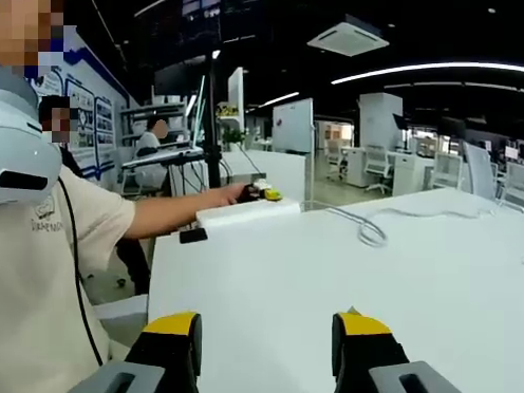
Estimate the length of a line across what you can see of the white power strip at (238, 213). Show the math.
Actual size: about 22.4 cm
Endpoints: (198, 220), (298, 203)
Apparent size = sqrt((298 - 198)^2 + (220 - 203)^2) = 101 px
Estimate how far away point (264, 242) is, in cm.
36.4
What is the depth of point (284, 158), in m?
1.929
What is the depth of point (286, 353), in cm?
15.9
